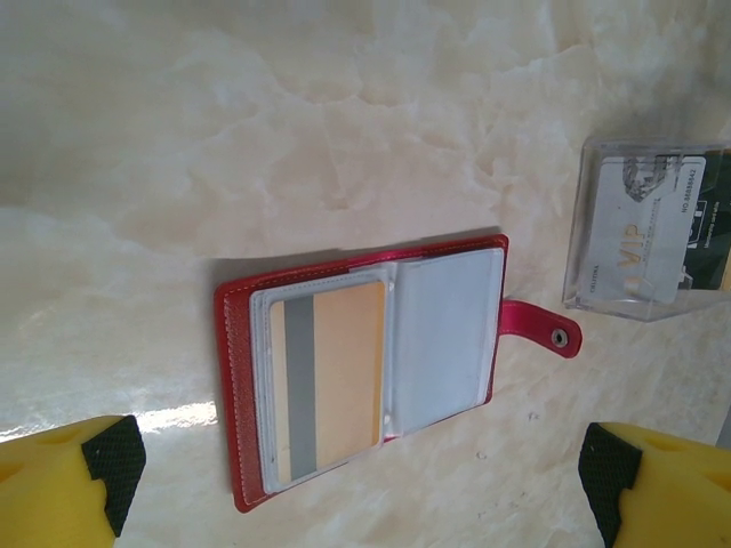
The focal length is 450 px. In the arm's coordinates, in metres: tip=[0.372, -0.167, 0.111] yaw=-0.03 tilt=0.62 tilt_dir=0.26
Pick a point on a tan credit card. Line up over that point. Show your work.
Tan credit card: pixel (344, 377)
Spot straight below the gripper: (224, 315)
Gap right in the picture: about 0.050 m
Gap up in the picture: about -0.040 m
Picture right, in the arm's axes = (cos(yaw), sin(yaw)) = (cos(-0.03), sin(-0.03)) = (1.000, -0.030)
Picture up, in the arm's axes = (-sin(yaw), cos(yaw)) = (0.030, 1.000)
Move = gap right * picture right + gap up * picture up = 0.050 * (1.000, -0.030) + (-0.040) * (0.030, 1.000) = (0.049, -0.042) m
Target = tip + move = (0.372, -0.167) + (0.049, -0.042) = (0.421, -0.209) m
Length of the move = sqrt(0.049^2 + (-0.042)^2) = 0.065 m
Already lined up (within 0.02 m)? 0.065 >= 0.02, so no
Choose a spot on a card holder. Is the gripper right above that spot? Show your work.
Card holder: pixel (235, 377)
Spot straight below the gripper: (224, 315)
Gap right in the picture: about 0.003 m
Gap up in the picture: about -0.027 m
Picture right, in the arm's axes = (cos(yaw), sin(yaw)) = (cos(-0.03), sin(-0.03)) = (1.000, -0.030)
Picture up, in the arm's axes = (-sin(yaw), cos(yaw)) = (0.030, 1.000)
Move = gap right * picture right + gap up * picture up = 0.003 * (1.000, -0.030) + (-0.027) * (0.030, 1.000) = (0.002, -0.027) m
Target = tip + move = (0.372, -0.167) + (0.002, -0.027) = (0.374, -0.194) m
Length of the move = sqrt(0.002^2 + (-0.027)^2) = 0.027 m
Lined up (within 0.02 m)? 0.027 >= 0.02, so no
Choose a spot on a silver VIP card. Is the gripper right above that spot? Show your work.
Silver VIP card: pixel (645, 228)
Spot straight below the gripper: (224, 315)
Gap right in the picture: about 0.247 m
Gap up in the picture: about 0.011 m
Picture right, in the arm's axes = (cos(yaw), sin(yaw)) = (cos(-0.03), sin(-0.03)) = (1.000, -0.030)
Picture up, in the arm's axes = (-sin(yaw), cos(yaw)) = (0.030, 1.000)
Move = gap right * picture right + gap up * picture up = 0.247 * (1.000, -0.030) + 0.011 * (0.030, 1.000) = (0.247, 0.004) m
Target = tip + move = (0.372, -0.167) + (0.247, 0.004) = (0.619, -0.163) m
Length of the move = sqrt(0.247^2 + 0.004^2) = 0.247 m
Lined up (within 0.02 m)? 0.247 >= 0.02, so no
